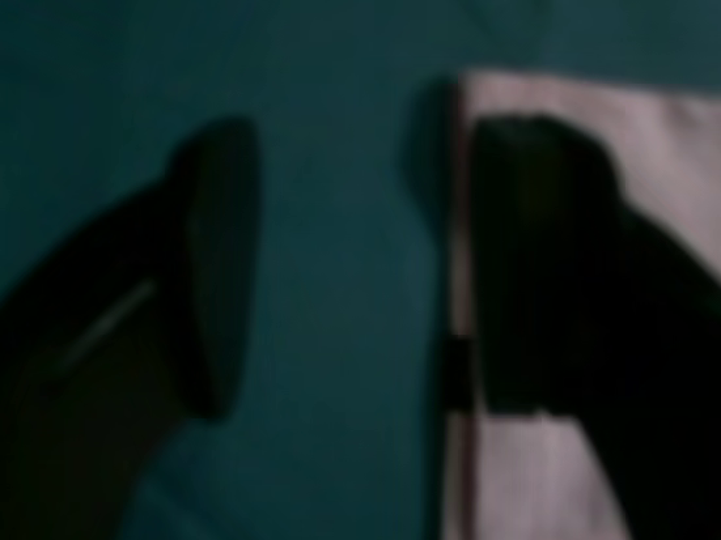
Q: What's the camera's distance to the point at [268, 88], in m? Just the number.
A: 0.178
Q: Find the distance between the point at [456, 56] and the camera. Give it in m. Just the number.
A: 0.187
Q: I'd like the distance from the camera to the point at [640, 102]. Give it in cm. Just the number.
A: 20.1
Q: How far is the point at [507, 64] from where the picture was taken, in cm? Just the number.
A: 19.0
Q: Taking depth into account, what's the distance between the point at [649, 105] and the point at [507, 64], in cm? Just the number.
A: 4.6
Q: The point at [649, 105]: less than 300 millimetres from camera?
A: yes
